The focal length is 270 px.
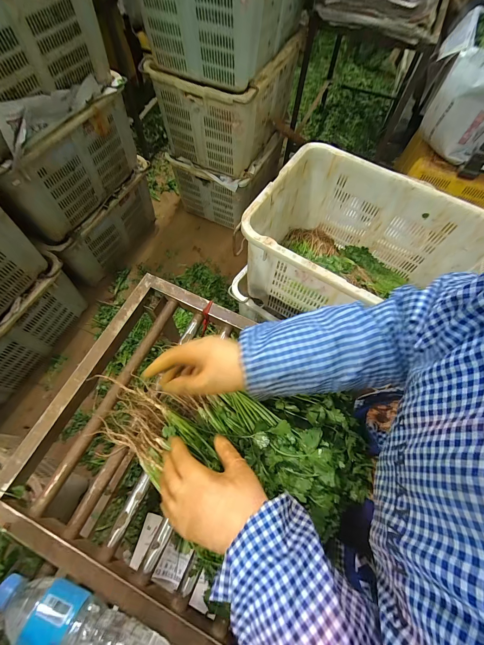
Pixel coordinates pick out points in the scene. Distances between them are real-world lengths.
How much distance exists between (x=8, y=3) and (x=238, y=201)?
3.106ft

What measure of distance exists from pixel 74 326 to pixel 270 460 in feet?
4.33

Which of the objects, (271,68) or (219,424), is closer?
(219,424)

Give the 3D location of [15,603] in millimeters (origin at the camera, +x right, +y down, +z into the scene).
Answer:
(-266, 330, 317)

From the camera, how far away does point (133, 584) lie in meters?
0.36

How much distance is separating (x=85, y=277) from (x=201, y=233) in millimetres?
720

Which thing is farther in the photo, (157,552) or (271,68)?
(271,68)

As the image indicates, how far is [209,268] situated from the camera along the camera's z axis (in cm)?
153.5

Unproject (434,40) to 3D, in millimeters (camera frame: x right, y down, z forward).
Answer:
(819, -1201, 1147)

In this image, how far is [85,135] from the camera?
1013 mm

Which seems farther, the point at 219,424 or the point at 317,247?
the point at 317,247

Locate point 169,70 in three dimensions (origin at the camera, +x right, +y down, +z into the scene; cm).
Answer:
(-26.8, -93.8, 100.4)

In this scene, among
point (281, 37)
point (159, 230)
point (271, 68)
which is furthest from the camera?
point (159, 230)

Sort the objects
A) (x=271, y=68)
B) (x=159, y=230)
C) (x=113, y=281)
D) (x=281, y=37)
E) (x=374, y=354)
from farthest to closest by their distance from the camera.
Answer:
(x=159, y=230) → (x=113, y=281) → (x=281, y=37) → (x=271, y=68) → (x=374, y=354)

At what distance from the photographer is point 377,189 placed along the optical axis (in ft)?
2.89

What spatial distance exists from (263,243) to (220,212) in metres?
0.98

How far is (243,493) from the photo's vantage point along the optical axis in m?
0.29

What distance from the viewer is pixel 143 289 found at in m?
0.52

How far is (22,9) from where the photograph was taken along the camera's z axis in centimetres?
72.1

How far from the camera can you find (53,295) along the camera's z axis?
1142mm

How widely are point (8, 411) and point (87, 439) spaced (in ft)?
3.55

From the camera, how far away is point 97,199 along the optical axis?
1198 mm

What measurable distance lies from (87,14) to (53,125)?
0.36 metres
